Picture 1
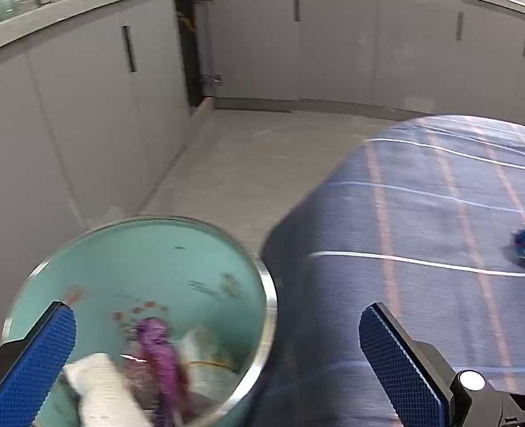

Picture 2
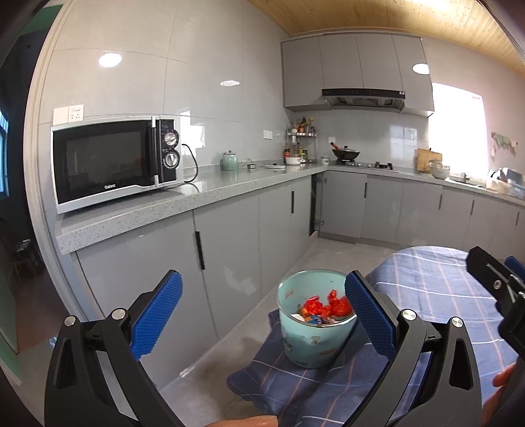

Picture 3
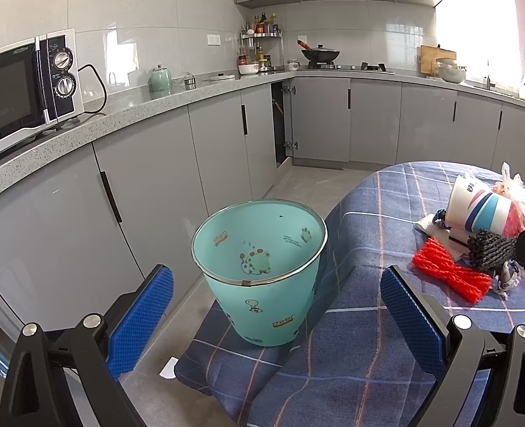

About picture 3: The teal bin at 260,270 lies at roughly 22.7 inches from the camera.
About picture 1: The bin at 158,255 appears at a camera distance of 13.7 inches.
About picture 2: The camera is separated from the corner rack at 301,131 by 89.8 inches.
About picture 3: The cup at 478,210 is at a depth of 9.2 inches.
